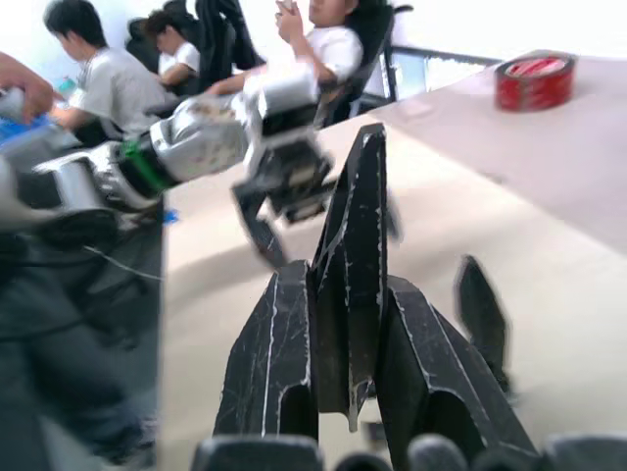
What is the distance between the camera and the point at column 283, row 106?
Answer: Approximately 10.6 inches.
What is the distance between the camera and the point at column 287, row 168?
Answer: Approximately 11.9 inches.
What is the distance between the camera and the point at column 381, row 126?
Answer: Approximately 3.1 inches.
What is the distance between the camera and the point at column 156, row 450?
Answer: Approximately 10.9 inches.
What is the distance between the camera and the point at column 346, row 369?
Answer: Approximately 3.1 inches.
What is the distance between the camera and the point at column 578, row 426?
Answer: Approximately 8.6 inches.
